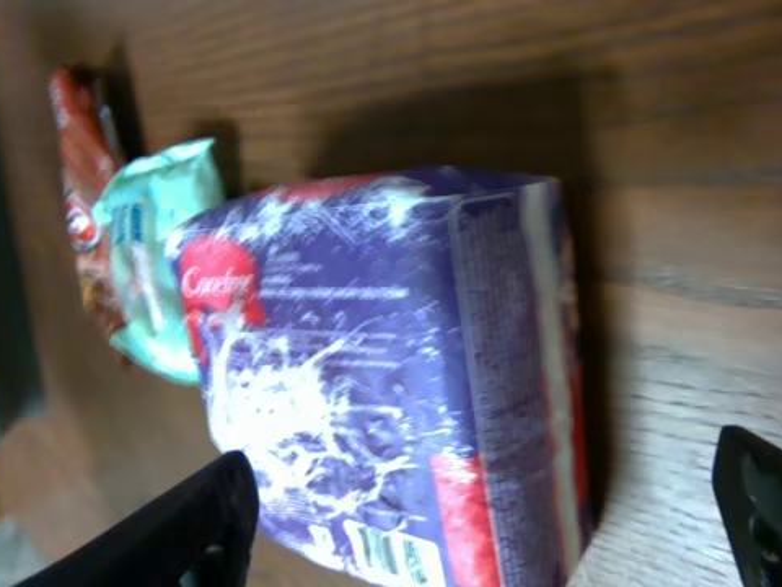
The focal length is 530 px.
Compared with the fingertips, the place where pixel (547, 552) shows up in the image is lower.
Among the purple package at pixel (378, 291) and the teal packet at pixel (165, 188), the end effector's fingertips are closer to the purple package.
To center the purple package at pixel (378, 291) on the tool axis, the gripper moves 0.021 m to the left and 0.020 m up.
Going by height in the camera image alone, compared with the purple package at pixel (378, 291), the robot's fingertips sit lower.
